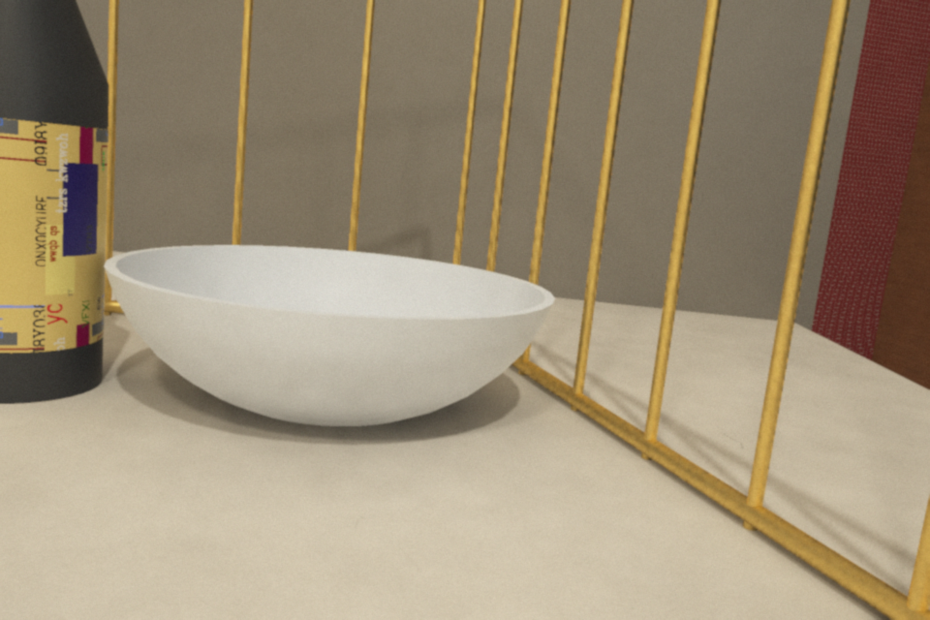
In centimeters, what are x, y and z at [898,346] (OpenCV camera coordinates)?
(188.4, 15.8, 349.2)

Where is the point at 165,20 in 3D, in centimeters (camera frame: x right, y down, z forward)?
(-19.4, -18.7, 52.0)

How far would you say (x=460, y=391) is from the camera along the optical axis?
23.1 cm

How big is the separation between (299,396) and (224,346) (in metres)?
0.02

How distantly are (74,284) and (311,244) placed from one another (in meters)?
0.31

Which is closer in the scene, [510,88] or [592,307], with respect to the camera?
[592,307]

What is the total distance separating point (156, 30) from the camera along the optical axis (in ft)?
1.71

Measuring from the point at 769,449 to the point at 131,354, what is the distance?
8.70 inches

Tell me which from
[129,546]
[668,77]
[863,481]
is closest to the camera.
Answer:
[129,546]

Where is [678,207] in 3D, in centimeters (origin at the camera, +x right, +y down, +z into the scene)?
(6.0, -2.9, 22.5)

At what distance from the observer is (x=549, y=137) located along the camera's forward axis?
1.004ft

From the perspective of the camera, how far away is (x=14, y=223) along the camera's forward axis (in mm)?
220

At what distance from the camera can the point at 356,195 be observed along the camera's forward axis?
1.242 feet

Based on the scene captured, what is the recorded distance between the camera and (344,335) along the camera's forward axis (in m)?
0.20

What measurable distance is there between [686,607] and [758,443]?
5.2 cm

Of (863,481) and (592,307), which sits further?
(592,307)

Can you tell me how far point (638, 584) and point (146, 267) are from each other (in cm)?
18.9

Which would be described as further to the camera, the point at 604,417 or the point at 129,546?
the point at 604,417

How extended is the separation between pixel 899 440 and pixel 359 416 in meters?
0.19

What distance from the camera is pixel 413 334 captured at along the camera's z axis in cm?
20.1

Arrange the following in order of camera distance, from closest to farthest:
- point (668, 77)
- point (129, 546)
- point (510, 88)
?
point (129, 546) → point (510, 88) → point (668, 77)

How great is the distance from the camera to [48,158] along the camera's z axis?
222 millimetres

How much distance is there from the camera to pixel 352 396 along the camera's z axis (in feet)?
0.69
